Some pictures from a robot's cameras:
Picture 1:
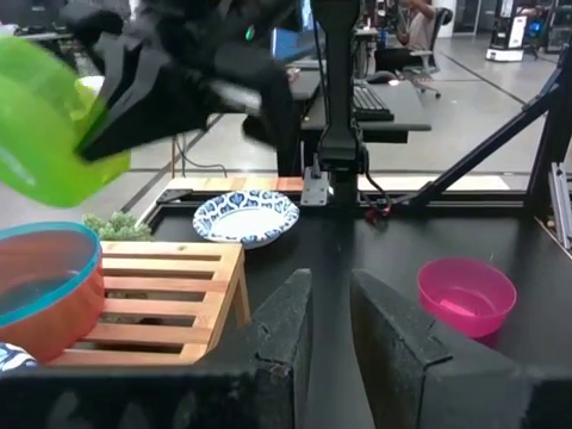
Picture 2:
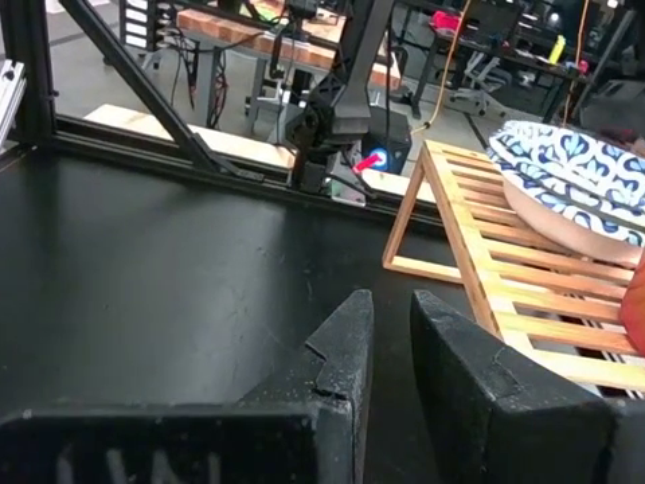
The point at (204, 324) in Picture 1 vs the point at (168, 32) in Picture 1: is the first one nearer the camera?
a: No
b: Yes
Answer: a
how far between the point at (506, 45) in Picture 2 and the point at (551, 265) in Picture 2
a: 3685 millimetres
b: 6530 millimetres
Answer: a
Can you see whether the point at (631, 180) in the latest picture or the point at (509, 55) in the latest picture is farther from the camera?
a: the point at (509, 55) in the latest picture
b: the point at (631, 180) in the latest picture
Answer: a
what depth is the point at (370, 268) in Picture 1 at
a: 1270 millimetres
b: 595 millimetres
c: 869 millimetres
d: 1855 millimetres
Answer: b
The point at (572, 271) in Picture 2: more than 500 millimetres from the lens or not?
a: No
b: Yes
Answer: a
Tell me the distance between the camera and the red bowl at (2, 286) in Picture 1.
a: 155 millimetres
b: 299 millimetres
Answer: b
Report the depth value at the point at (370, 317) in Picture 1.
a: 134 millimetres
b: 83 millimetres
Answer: b
